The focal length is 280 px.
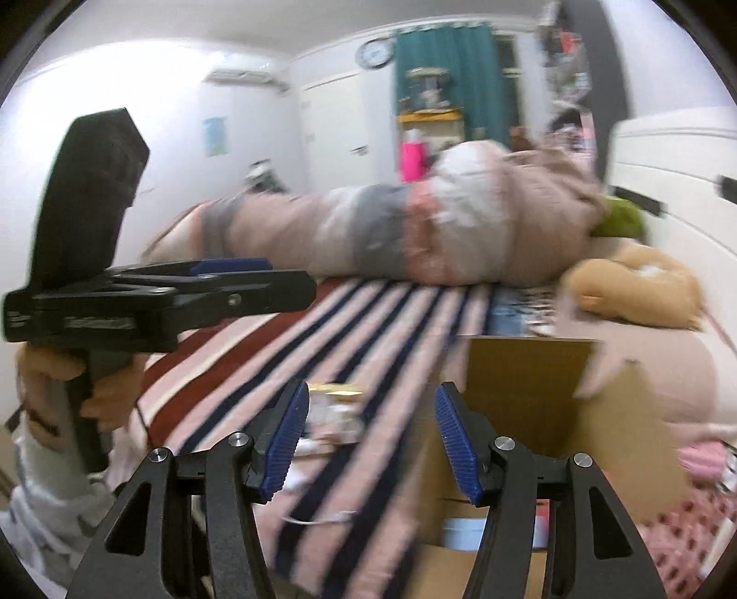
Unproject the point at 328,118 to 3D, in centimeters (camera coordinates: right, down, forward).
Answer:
(-49.2, -241.2, 285.2)

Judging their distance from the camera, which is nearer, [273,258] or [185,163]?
[273,258]

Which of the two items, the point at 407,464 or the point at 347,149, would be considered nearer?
the point at 407,464

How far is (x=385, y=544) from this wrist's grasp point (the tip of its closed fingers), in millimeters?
222

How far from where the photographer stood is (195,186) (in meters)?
2.06

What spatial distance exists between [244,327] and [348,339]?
25.7 cm

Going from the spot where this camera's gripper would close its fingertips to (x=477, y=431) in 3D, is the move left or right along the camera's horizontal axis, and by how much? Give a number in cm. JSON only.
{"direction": "right", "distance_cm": 3.5}

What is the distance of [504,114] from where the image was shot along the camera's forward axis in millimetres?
1992

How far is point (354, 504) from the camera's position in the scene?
268 millimetres

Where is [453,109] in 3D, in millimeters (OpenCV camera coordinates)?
(815, -1959, 2104)

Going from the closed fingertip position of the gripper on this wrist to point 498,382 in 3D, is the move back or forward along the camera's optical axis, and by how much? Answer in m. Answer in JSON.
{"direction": "forward", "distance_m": 0.114}

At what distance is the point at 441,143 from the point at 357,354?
8.897 ft

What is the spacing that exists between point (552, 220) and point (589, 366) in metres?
0.44

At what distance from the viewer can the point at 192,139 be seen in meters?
1.86

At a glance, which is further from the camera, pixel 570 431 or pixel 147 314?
pixel 570 431

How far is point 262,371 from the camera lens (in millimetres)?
485

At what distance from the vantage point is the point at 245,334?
592 mm

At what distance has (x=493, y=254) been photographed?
59.6 cm

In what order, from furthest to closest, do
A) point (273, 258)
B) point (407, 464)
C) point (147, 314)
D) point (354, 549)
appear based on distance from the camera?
1. point (273, 258)
2. point (407, 464)
3. point (354, 549)
4. point (147, 314)

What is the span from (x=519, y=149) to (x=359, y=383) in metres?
2.67

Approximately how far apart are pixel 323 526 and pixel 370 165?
3377 millimetres

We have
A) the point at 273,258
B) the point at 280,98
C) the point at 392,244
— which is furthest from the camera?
the point at 280,98

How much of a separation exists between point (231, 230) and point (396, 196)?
0.53 metres

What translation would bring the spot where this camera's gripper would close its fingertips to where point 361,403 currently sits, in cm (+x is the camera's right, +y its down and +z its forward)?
(-1.1, 9.6, 27.8)

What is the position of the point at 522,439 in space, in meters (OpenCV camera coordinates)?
(0.178, 0.144, 0.269)

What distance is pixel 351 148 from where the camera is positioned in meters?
2.97

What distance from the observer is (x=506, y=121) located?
6.651ft
